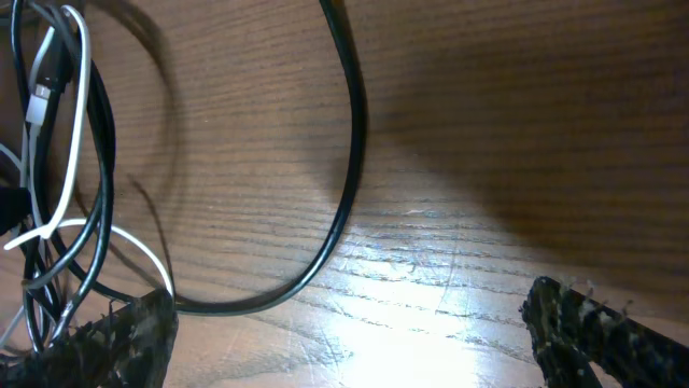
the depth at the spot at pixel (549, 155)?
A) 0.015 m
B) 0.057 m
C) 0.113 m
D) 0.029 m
C
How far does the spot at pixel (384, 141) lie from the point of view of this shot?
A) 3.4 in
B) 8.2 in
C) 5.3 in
C
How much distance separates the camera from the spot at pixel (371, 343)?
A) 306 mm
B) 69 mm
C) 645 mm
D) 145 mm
D
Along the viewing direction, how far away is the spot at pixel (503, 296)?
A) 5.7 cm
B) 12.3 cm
B
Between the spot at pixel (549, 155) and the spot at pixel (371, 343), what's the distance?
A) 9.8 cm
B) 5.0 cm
A
